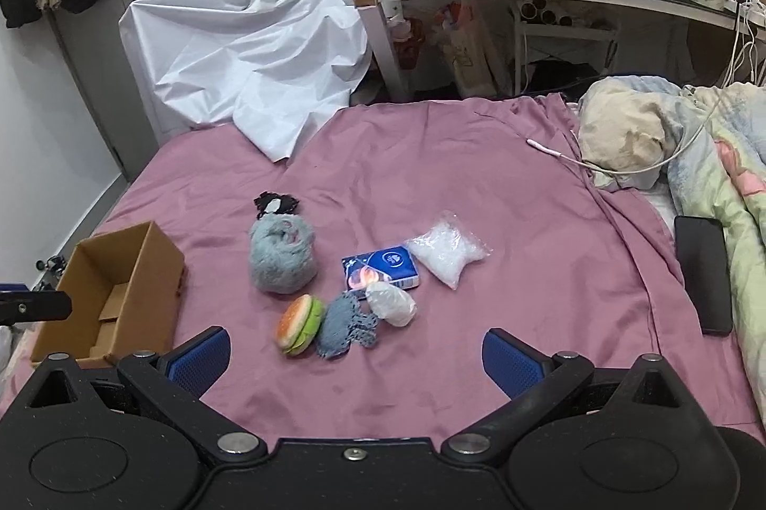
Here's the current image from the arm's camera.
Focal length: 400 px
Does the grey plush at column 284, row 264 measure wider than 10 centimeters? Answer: no
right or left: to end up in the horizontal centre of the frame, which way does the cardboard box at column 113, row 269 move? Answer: right
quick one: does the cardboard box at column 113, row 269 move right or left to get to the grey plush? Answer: right
